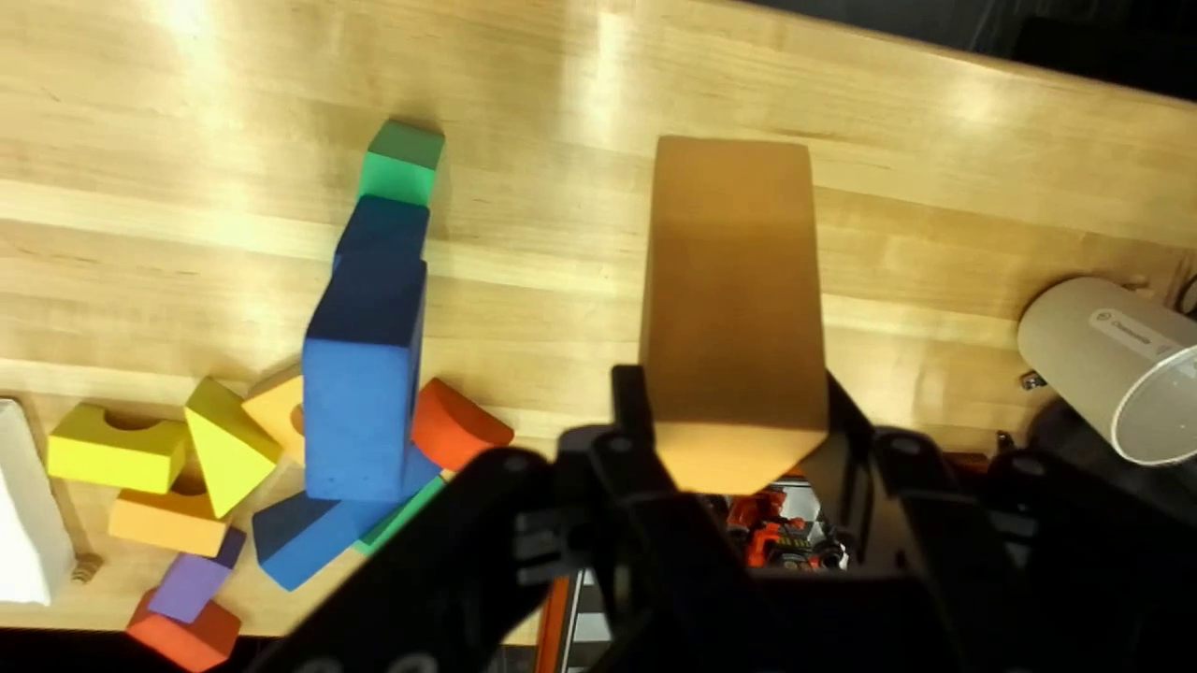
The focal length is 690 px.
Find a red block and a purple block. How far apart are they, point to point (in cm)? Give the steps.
Red block: at (193, 643), depth ≈ 56.1 cm
Purple block: at (197, 573), depth ≈ 52.7 cm
Gap across the image ≈ 7.3 cm
Depth gap = 56.1 - 52.7 = 3.4 cm
Straight-line distance = sqrt(gap across the image^2 + depth gap^2) = sqrt(7.3^2 + 3.4^2) = 8.1 cm
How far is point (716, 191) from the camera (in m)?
0.17
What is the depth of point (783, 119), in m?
0.45
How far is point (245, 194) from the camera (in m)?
0.43
